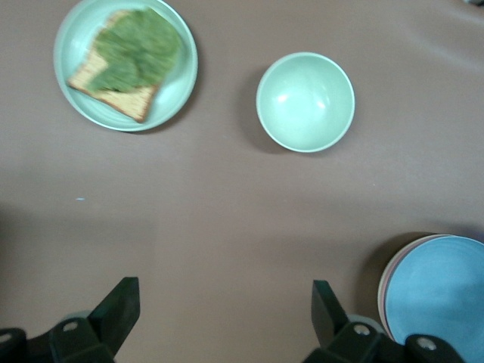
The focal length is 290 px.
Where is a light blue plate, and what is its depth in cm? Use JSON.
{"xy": [88, 17], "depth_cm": 42.2}
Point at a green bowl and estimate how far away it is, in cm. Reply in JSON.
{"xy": [305, 103], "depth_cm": 44.2}
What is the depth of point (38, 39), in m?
0.435
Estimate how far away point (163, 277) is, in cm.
46.0
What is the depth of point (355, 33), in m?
0.451
